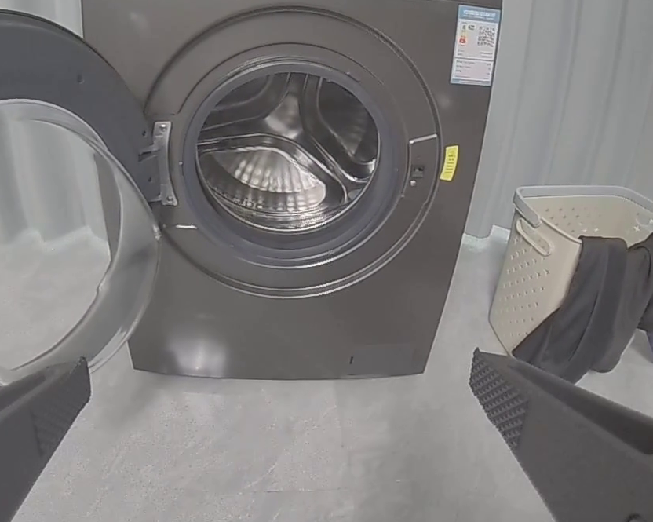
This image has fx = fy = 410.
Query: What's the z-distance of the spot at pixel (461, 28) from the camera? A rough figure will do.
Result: Maybe 49 centimetres.
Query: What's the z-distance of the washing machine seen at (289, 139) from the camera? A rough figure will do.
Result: Maybe 85 centimetres.
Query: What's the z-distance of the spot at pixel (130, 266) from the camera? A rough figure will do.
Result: Maybe 47 centimetres.
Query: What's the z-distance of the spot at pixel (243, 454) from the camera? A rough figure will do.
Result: Maybe 70 centimetres.
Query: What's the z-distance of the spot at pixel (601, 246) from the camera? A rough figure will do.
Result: Maybe 67 centimetres.
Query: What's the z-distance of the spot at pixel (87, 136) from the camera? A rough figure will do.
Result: Maybe 37 centimetres.
